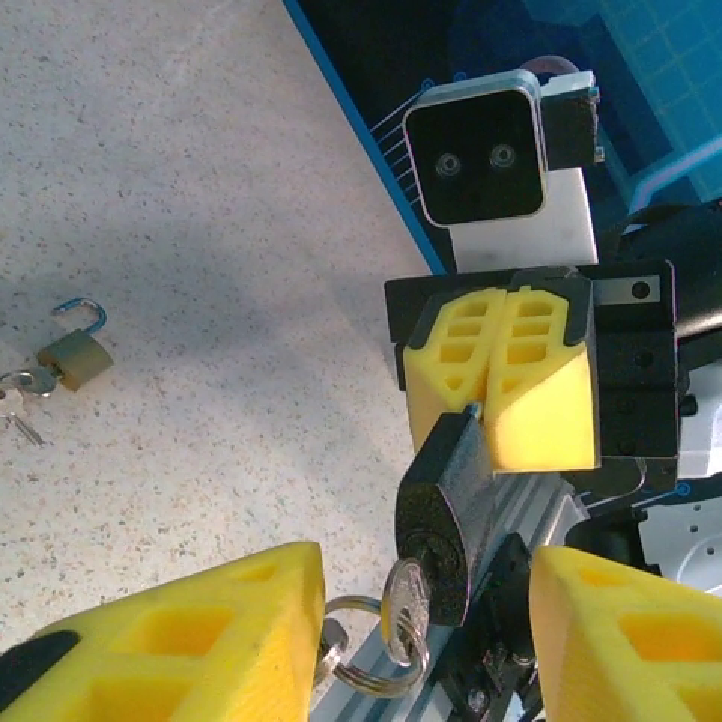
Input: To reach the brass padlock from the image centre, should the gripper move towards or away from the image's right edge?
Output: away from
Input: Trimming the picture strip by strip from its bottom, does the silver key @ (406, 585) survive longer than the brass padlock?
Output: no
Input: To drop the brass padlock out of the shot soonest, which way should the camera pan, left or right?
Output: right
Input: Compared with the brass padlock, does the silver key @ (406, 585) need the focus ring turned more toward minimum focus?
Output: yes
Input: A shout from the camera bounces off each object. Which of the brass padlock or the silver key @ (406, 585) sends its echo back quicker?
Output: the silver key
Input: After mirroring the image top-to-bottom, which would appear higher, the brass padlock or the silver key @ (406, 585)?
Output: the silver key
